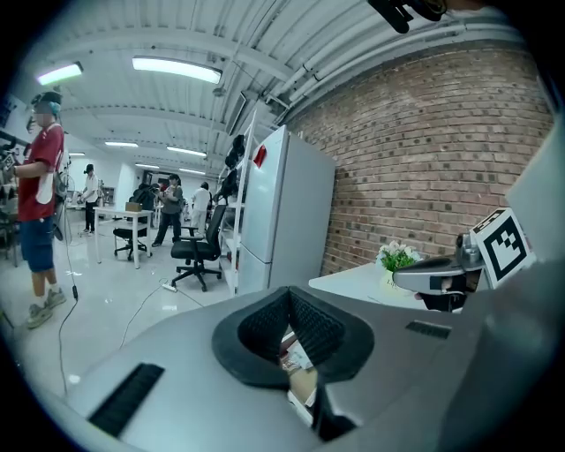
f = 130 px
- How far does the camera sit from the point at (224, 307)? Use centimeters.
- Roughly 6.6 centimeters
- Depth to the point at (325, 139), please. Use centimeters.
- Roughly 129.4 centimeters
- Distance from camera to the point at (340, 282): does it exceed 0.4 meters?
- Yep
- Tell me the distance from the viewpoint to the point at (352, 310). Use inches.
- Roughly 2.4 inches
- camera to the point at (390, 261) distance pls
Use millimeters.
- Roughly 437 millimeters
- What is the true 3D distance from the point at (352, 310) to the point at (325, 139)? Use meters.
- Roughly 1.639 meters
